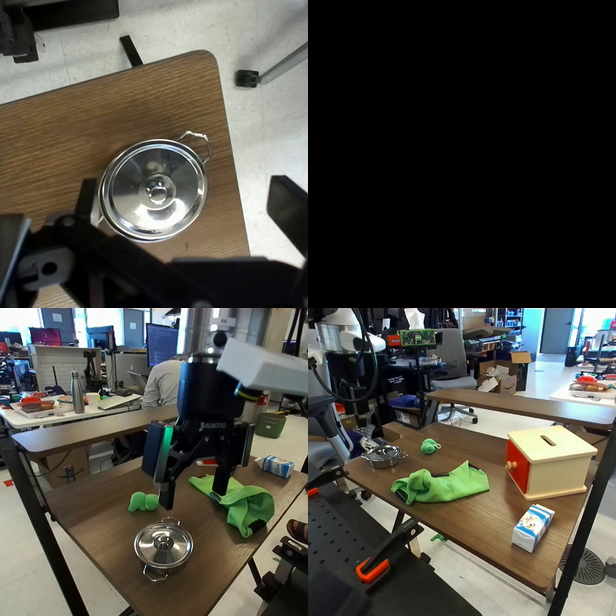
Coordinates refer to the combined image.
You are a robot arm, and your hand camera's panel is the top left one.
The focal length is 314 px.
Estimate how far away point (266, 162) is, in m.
1.045
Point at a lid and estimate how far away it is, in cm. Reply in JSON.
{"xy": [135, 184], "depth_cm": 29.1}
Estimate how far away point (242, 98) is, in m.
0.982
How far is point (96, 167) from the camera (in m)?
0.312
